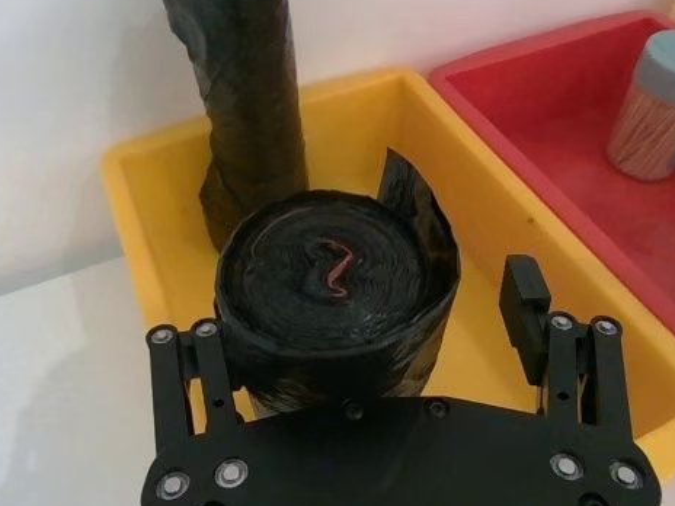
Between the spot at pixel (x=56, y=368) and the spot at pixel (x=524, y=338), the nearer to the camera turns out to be the spot at pixel (x=524, y=338).
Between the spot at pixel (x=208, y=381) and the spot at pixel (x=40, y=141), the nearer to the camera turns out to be the spot at pixel (x=208, y=381).
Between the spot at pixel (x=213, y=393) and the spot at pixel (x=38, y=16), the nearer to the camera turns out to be the spot at pixel (x=213, y=393).
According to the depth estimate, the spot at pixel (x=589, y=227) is 0.25 m from the camera.
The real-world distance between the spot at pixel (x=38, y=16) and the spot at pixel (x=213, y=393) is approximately 0.20 m.
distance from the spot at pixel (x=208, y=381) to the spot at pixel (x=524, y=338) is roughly 0.08 m
